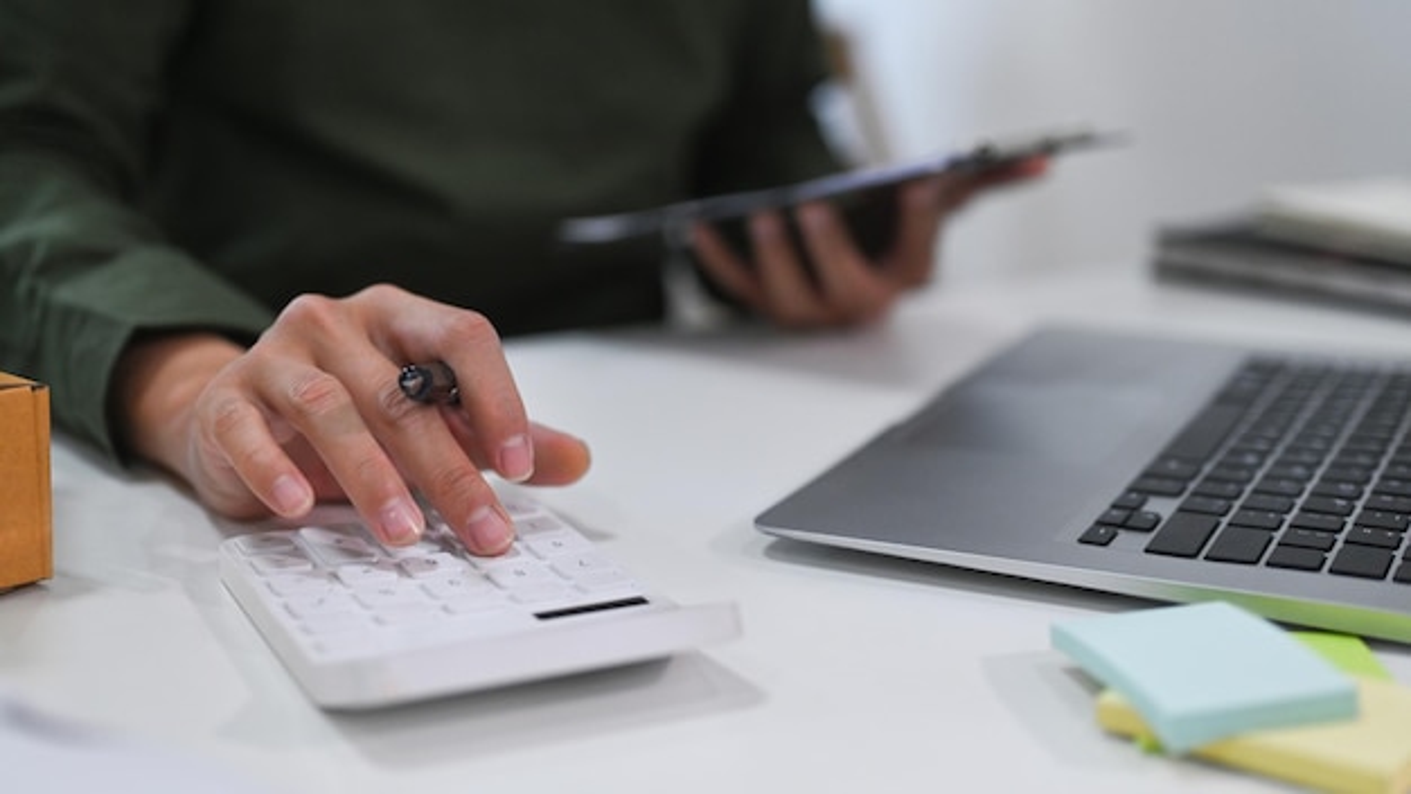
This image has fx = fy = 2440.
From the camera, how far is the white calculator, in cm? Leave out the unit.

82.2

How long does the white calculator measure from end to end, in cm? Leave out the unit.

17.2

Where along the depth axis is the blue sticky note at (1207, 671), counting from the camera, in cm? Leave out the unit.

77.6

